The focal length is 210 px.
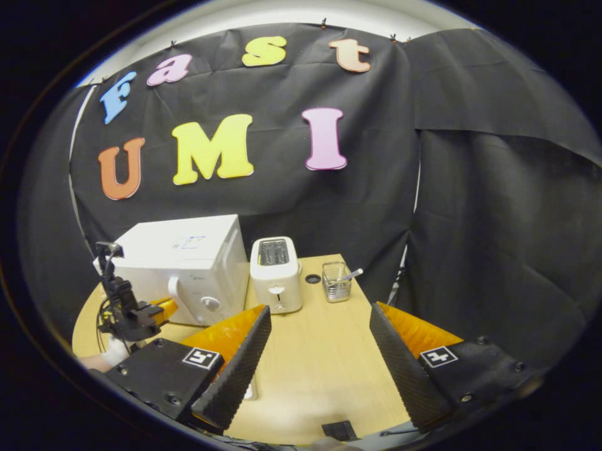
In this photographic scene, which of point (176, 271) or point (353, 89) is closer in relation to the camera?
point (176, 271)

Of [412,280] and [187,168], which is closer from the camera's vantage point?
[187,168]

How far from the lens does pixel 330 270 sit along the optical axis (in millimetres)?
624

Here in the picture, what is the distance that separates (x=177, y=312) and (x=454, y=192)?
1.028 meters

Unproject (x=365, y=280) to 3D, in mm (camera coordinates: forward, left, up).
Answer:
(1056, -361, -356)

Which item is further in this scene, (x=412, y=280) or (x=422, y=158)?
(x=412, y=280)

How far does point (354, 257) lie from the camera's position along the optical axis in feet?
3.176

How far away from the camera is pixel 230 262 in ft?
1.597

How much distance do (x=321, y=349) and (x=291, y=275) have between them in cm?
22.8

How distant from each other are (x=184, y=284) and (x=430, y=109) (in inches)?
43.17

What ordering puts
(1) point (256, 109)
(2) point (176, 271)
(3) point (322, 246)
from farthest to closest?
(3) point (322, 246)
(1) point (256, 109)
(2) point (176, 271)

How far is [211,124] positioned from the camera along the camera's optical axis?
679 mm

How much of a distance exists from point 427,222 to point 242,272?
32.26 inches

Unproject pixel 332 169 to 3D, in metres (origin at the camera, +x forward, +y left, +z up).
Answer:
(0.797, -0.126, 0.265)

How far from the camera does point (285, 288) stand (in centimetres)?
49.1

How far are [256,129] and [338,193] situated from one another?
0.466 m

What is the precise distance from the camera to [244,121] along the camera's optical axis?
70.1 centimetres

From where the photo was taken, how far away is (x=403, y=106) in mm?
682

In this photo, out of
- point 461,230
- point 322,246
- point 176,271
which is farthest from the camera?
point 322,246

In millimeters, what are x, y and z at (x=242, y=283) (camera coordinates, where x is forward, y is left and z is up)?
(591, 185, -205)

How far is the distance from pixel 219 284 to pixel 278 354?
23.5cm

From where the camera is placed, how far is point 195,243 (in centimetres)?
45.2

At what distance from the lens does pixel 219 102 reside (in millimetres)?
647
